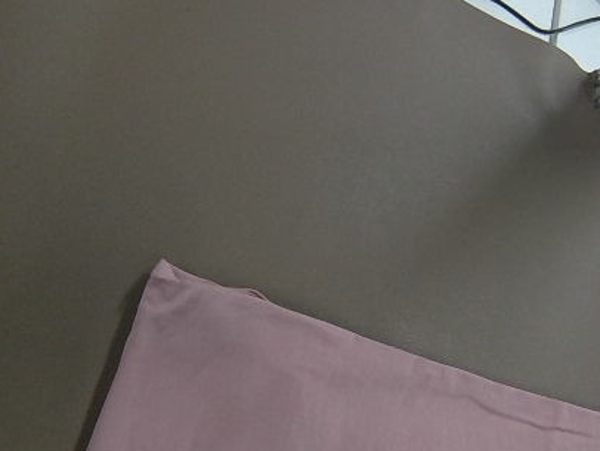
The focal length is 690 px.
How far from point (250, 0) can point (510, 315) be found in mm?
212

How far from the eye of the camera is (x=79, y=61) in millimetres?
312

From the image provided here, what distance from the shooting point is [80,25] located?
320 mm

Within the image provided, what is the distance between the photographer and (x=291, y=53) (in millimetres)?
362

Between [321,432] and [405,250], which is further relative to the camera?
[405,250]

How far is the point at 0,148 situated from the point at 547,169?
291mm

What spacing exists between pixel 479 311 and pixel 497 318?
0.011 metres

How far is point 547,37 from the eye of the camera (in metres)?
0.634

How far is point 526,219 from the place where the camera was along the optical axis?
0.378m

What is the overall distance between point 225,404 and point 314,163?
126mm

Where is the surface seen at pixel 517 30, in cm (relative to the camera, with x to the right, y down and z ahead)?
(14.1, -12.7, 44.2)

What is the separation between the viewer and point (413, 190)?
1.165 feet

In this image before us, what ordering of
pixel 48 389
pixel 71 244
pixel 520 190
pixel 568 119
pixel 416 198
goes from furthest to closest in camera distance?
pixel 568 119
pixel 520 190
pixel 416 198
pixel 71 244
pixel 48 389

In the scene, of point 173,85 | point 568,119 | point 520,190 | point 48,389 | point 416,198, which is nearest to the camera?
point 48,389

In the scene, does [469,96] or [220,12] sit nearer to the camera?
[220,12]

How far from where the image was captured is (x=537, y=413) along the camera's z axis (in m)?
0.326

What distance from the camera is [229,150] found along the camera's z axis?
12.73 inches

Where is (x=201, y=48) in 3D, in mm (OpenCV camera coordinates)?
(-47, -86, 341)

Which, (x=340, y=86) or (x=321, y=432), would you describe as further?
(x=340, y=86)

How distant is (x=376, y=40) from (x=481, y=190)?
103mm

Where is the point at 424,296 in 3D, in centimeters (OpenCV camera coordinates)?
(6.1, 3.5, 33.1)

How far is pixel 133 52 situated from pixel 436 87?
0.168 metres

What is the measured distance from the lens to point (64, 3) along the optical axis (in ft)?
1.055
